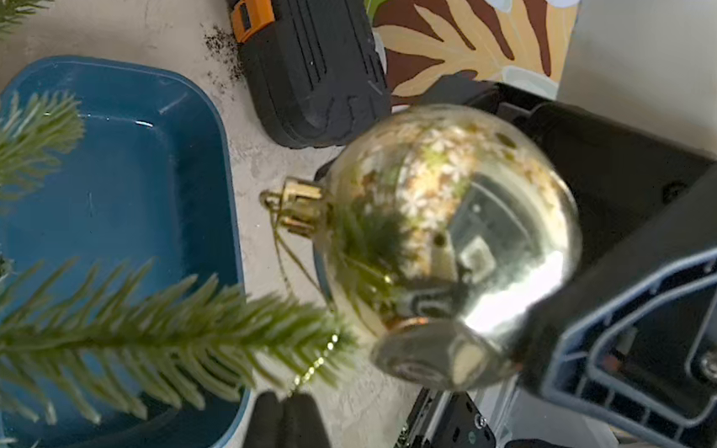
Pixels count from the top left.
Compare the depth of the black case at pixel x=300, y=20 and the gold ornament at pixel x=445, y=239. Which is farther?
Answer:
I'd go with the black case.
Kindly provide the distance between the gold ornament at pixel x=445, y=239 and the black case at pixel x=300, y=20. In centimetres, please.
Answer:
Estimated: 44.7 centimetres.
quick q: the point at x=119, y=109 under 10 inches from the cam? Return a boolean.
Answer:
False
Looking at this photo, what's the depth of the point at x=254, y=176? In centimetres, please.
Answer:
51.9 centimetres or so.
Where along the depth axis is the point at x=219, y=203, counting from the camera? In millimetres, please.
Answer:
The depth is 419 millimetres.
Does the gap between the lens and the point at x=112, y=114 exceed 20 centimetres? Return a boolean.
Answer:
True
